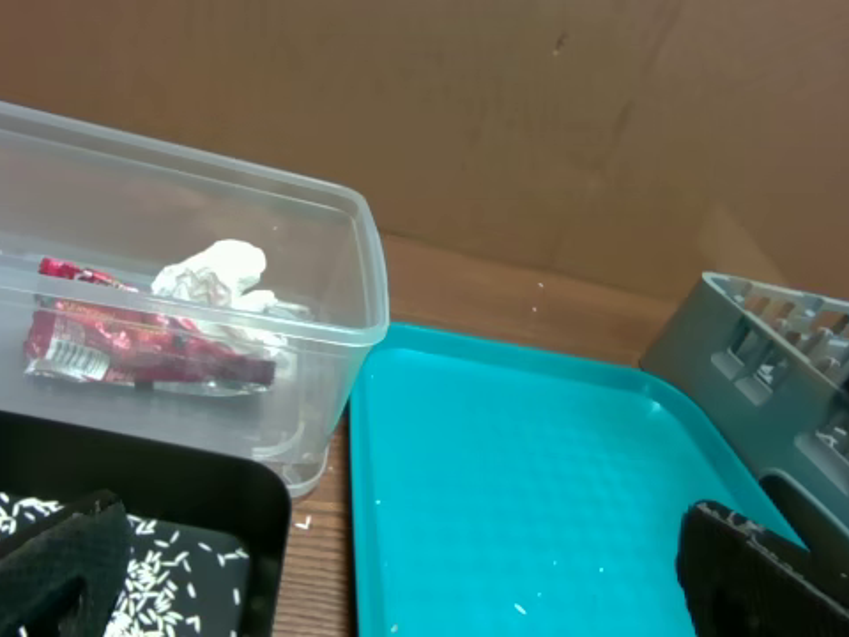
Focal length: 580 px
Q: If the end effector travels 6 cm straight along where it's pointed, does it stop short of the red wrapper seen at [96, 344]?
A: Yes.
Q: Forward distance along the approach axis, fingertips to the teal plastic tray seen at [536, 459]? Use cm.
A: About 23.4 cm.
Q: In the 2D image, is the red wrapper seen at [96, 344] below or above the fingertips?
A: Above.
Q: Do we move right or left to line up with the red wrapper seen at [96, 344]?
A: Left.
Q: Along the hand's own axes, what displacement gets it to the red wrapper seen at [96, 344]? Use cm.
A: 12.7 cm left, 4.0 cm down, 13.5 cm forward.
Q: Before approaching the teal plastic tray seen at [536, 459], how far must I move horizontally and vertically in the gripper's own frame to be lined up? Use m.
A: 0.087 m right, 0.180 m down.
